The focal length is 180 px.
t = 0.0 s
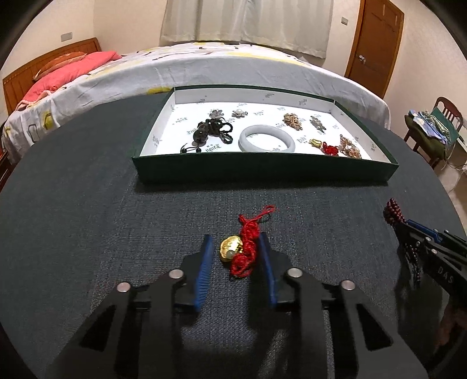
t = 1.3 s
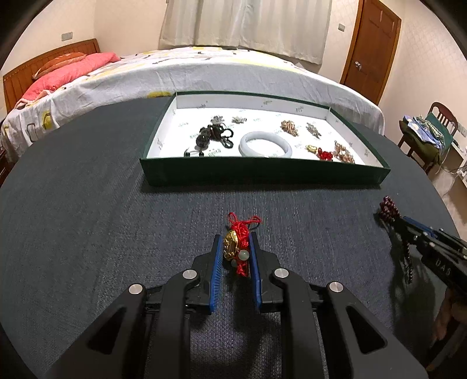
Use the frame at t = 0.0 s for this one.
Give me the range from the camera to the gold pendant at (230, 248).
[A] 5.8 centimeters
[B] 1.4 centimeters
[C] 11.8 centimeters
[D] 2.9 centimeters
[C] 11.8 centimeters
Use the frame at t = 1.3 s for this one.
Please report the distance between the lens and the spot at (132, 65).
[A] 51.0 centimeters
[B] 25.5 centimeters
[A] 51.0 centimeters
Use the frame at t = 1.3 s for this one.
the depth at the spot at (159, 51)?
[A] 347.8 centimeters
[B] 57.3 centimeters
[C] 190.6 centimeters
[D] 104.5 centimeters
[D] 104.5 centimeters
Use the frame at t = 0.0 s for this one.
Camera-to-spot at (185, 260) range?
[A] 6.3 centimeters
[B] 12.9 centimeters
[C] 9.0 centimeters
[C] 9.0 centimeters
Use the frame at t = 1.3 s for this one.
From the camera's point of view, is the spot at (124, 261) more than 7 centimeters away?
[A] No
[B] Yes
[B] Yes
